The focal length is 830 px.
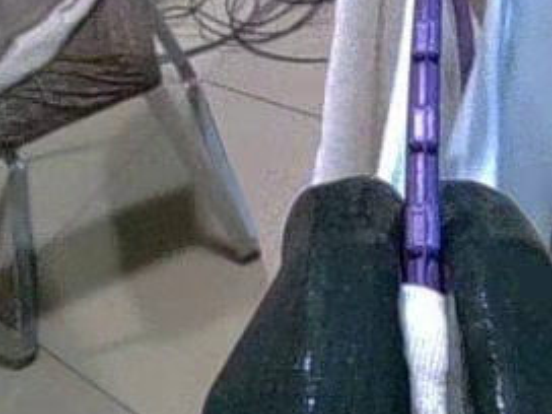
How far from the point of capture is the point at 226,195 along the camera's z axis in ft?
3.579

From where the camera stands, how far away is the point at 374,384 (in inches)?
2.58

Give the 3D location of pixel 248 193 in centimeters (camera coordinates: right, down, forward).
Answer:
(-4.0, -2.1, 124.6)

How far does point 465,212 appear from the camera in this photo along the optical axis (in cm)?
8.4

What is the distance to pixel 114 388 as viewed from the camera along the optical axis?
1114 millimetres

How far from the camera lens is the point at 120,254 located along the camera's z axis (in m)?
1.250

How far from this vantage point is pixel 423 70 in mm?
102

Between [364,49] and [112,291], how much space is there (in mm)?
1100

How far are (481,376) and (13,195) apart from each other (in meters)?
1.381

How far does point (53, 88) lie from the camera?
0.912 metres

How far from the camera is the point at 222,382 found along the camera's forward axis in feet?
0.237

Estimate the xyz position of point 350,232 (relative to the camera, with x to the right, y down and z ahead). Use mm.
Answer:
(7, 2, 81)

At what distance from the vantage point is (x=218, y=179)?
3.508 ft

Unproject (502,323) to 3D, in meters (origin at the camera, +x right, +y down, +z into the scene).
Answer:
(0.019, 0.010, 0.068)
